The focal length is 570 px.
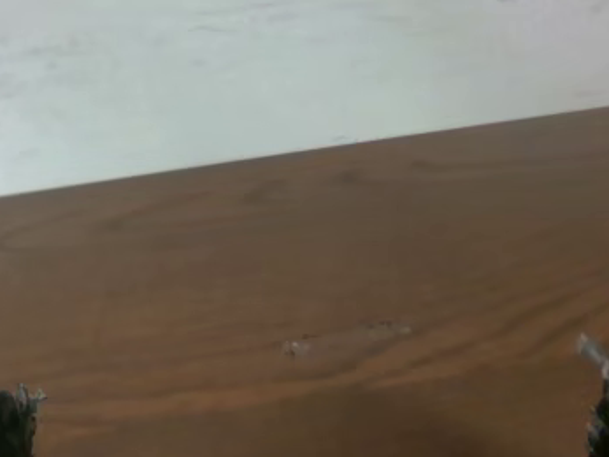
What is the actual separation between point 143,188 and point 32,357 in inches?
9.73

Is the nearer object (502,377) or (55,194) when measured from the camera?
(502,377)

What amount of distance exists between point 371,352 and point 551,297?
0.422 ft

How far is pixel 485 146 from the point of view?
0.589 metres

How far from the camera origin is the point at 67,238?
0.516m

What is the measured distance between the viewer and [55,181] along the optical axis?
610mm

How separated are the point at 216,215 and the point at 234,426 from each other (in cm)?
24.8

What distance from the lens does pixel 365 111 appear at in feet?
2.013

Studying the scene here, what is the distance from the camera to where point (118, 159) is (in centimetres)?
60.6

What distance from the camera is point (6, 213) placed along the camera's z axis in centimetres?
57.3

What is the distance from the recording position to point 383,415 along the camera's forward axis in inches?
12.16

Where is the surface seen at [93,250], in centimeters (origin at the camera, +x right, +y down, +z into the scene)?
(-18.4, 1.9, 49.3)

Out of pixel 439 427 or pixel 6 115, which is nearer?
pixel 439 427

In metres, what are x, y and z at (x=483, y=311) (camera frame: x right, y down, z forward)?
(0.116, 0.054, 0.372)

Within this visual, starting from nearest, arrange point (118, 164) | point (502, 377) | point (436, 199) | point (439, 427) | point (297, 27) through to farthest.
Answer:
point (439, 427) < point (502, 377) < point (436, 199) < point (297, 27) < point (118, 164)

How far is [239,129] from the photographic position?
0.606 metres

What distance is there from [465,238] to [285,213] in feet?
0.522

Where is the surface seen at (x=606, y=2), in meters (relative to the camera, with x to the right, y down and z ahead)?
(0.311, -0.232, 0.588)

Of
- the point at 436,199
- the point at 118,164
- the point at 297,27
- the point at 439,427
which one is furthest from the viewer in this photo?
the point at 118,164

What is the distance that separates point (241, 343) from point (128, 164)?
316 mm

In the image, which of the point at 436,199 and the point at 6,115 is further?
the point at 6,115

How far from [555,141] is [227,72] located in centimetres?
34.1

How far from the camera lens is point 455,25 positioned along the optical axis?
581mm
